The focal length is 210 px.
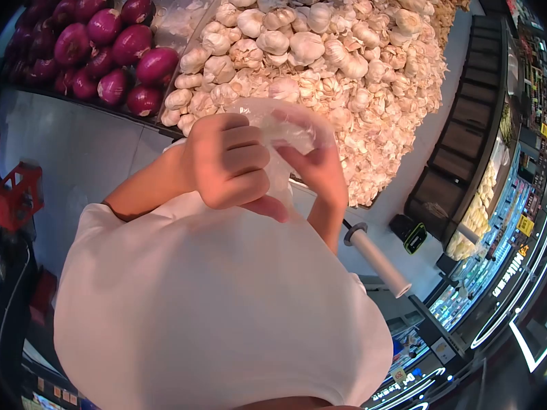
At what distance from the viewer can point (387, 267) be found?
603mm

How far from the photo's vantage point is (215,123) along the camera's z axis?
0.165 meters

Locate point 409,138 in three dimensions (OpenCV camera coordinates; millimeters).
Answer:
(468, -229, 589)

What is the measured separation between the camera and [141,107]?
340 millimetres

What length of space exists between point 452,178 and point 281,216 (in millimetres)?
2727

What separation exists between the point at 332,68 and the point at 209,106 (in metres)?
0.259

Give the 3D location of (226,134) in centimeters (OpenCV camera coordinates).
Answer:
(-3.9, -5.9, 16.7)

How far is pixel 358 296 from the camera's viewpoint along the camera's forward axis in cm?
25.2

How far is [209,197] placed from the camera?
0.167 meters

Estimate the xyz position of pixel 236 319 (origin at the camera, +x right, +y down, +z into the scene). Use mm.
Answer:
(-32, 99, 160)

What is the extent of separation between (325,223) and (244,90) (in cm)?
29.7

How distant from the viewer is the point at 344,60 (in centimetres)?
29.0

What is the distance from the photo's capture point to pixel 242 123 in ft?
0.584

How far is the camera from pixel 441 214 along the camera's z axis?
1.859 m

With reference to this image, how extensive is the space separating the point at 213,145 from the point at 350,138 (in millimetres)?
415

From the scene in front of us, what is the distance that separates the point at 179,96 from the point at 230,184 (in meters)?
0.309

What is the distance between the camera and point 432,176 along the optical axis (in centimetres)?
209.4
